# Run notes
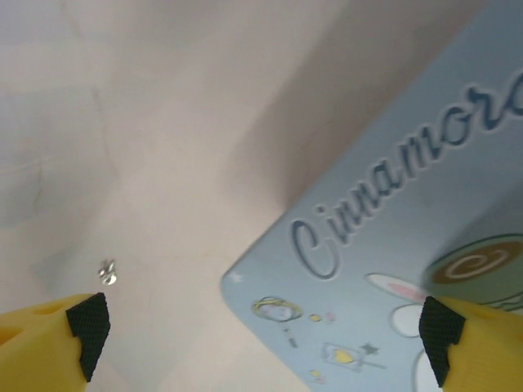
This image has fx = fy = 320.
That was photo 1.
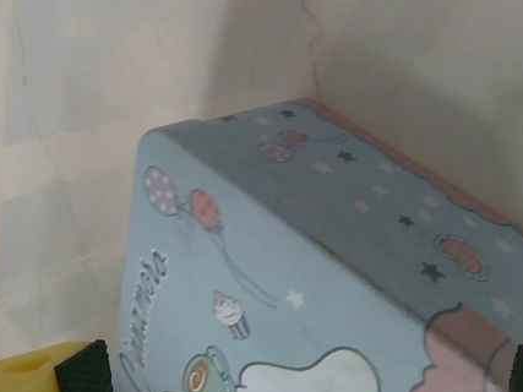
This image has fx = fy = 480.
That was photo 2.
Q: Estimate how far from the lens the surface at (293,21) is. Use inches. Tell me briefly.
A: Maybe 7.5 inches.
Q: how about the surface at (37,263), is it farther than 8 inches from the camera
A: yes
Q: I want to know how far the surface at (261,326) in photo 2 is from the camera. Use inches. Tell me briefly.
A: It's about 5.5 inches away.
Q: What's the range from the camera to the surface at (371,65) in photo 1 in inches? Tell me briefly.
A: I'd say 5.7 inches.
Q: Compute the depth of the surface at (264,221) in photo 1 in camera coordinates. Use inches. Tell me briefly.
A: The depth is 8.2 inches.
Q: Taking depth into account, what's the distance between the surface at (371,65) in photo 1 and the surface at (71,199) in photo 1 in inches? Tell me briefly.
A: About 11.2 inches apart.
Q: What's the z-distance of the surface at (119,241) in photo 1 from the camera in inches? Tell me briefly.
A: That's 11.5 inches.
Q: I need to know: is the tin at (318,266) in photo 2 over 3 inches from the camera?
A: yes
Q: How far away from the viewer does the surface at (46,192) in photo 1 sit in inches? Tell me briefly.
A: It's 12.5 inches away.
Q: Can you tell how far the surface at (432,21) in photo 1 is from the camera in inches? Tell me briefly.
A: Around 5.1 inches.
